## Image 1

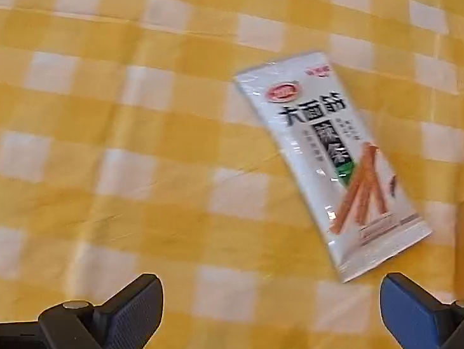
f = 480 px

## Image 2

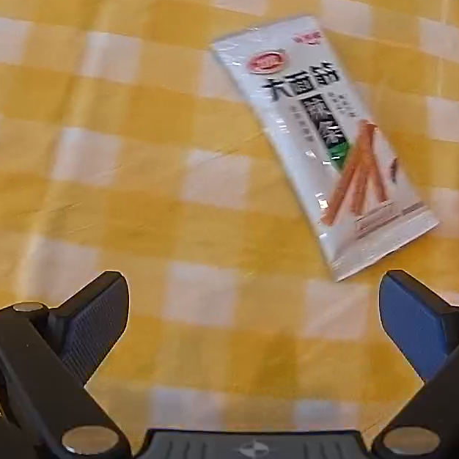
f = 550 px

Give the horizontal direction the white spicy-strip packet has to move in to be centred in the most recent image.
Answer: left
